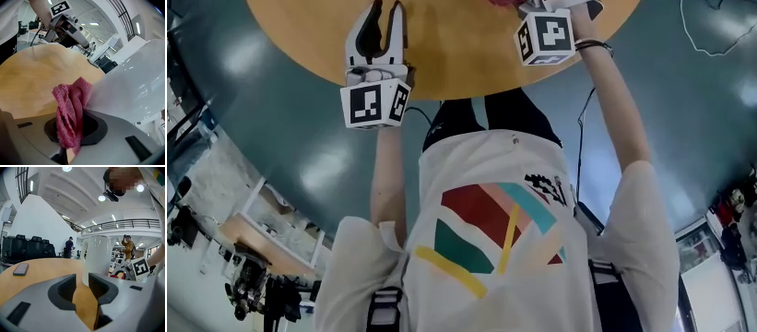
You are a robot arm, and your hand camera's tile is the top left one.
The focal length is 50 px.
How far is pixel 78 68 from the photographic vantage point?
25.8 centimetres

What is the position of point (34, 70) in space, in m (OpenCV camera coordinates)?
(-0.135, -0.035, 0.101)

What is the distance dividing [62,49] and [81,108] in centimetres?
37.4

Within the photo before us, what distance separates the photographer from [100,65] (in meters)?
2.096

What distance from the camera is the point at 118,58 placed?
8.002 ft

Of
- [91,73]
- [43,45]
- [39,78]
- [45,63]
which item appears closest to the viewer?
[39,78]

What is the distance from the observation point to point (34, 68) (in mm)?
103

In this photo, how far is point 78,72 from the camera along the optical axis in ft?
0.770

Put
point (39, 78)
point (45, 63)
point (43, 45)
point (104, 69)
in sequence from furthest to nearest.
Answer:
point (104, 69) → point (43, 45) → point (45, 63) → point (39, 78)

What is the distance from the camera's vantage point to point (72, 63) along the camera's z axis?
248 millimetres

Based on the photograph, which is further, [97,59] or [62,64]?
[97,59]

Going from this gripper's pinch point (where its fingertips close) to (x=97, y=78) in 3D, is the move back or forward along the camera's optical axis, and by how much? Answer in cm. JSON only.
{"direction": "forward", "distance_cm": 24.6}

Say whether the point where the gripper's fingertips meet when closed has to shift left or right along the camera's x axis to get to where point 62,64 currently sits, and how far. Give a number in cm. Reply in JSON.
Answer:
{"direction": "left", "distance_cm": 6.5}

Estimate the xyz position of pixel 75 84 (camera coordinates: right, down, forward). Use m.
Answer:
(-0.014, 0.003, 0.097)

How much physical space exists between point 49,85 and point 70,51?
340 mm

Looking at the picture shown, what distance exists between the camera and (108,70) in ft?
6.356

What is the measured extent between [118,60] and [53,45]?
329.5cm

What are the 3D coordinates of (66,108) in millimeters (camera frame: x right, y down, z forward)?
(-25, 43, 71)

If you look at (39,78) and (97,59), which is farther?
(97,59)

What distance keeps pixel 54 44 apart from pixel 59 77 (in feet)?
0.939

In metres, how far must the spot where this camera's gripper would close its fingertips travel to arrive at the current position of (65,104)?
0.038

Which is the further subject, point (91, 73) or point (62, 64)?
point (91, 73)

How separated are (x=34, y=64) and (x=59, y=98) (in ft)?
0.468

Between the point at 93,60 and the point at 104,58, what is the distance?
581 mm

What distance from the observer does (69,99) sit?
0.268 feet

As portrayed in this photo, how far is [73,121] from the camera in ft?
0.226

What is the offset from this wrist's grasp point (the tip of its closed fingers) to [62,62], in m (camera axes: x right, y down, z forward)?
(-0.070, -0.148, 0.098)
